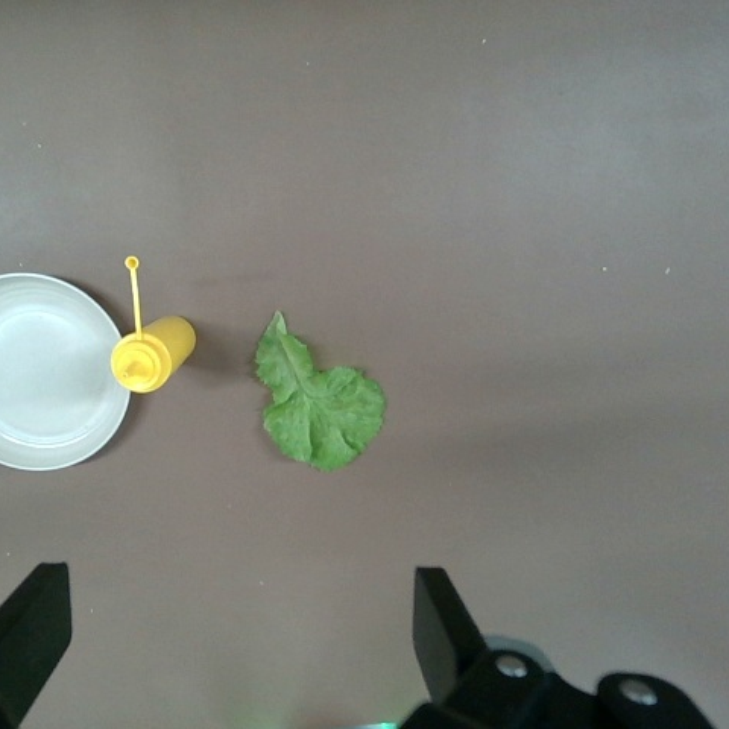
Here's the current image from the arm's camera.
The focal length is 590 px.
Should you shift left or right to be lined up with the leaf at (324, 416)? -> right
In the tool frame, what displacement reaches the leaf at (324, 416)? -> right: 2.1 inches, down: 1.6 inches, forward: 17.1 inches
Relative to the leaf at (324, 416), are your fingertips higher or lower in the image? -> lower
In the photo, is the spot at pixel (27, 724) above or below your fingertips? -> below
